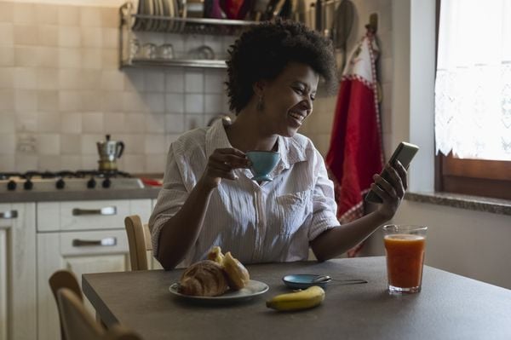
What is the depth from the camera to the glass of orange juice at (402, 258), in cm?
147.8
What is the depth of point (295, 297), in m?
1.305
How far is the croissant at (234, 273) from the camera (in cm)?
139.7
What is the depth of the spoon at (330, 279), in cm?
156.0
